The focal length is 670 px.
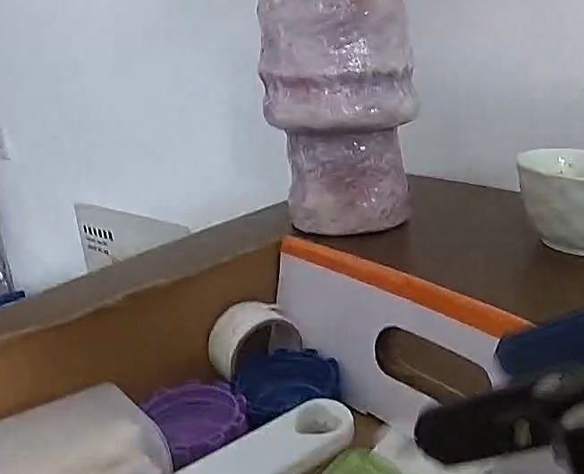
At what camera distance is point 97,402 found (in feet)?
0.87

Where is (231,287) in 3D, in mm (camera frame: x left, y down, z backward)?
(31, 26, -344)

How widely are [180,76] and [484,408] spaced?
3.344 feet

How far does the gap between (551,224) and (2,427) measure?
16.92 inches

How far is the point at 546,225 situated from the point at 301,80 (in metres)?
0.23

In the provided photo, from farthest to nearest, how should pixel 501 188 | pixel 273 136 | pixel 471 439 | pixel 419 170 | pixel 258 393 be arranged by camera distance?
pixel 273 136 > pixel 419 170 > pixel 501 188 > pixel 258 393 > pixel 471 439

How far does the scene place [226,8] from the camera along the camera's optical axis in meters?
0.97

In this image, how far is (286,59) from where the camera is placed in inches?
21.46

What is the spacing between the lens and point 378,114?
1.785 feet

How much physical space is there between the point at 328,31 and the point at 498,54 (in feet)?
0.81

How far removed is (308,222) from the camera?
1.955ft

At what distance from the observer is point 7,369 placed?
27.3 cm

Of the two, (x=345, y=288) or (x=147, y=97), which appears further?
(x=147, y=97)

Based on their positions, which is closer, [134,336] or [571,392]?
[571,392]

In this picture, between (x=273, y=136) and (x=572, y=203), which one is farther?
(x=273, y=136)

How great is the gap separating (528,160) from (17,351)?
44.5cm

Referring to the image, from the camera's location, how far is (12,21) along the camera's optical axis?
1.48 meters

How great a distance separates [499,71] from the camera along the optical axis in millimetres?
683

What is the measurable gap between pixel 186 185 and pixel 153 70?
8.56 inches

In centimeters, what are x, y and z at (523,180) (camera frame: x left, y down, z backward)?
(-18.7, -5.1, -52.1)

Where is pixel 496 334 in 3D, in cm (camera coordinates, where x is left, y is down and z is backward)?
(-8.2, 3.6, -25.6)

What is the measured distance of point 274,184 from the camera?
3.323 feet

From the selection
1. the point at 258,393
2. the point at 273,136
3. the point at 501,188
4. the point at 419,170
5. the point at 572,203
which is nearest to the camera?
the point at 258,393
